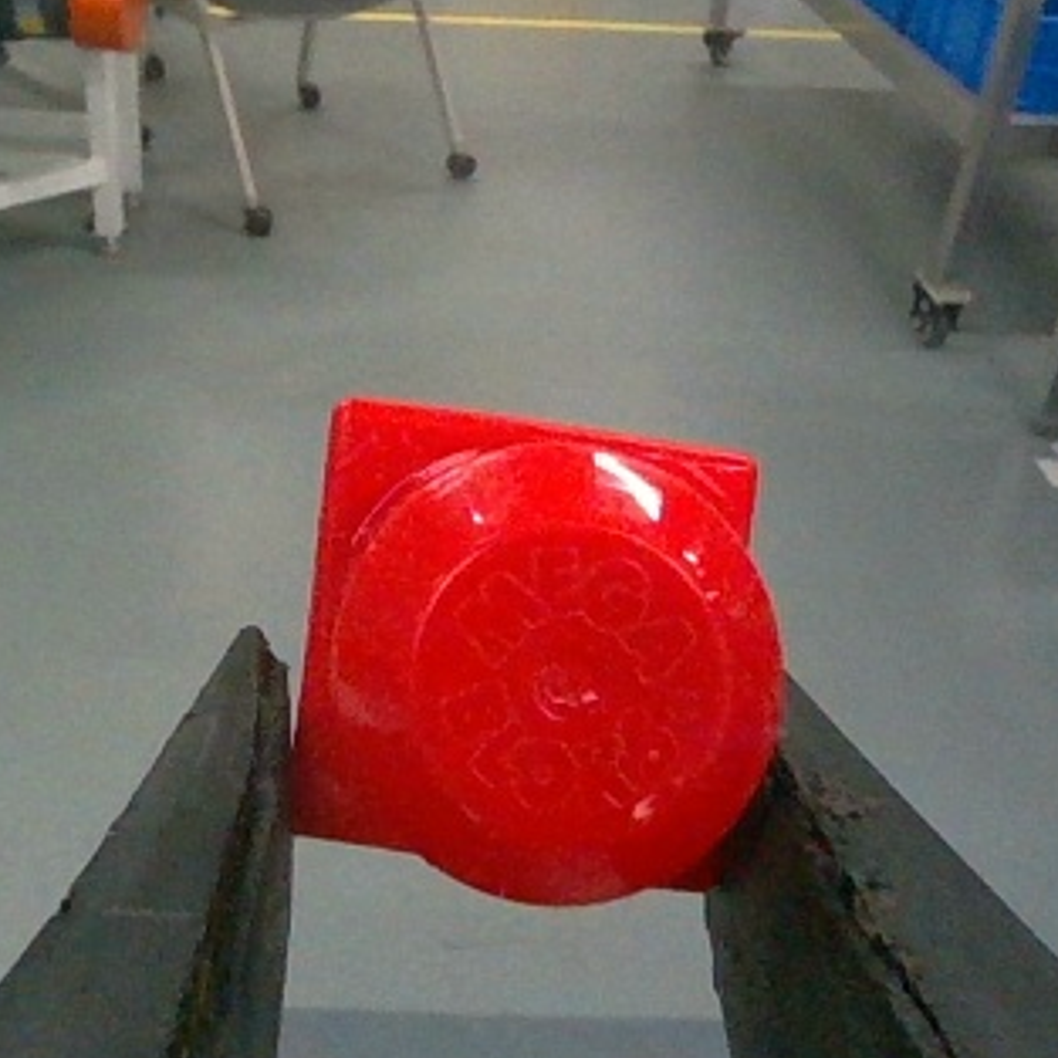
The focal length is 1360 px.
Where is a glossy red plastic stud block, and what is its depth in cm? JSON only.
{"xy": [542, 640], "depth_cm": 7.8}
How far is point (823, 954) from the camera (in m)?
0.072
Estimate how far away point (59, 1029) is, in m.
0.065
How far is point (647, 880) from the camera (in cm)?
8.0
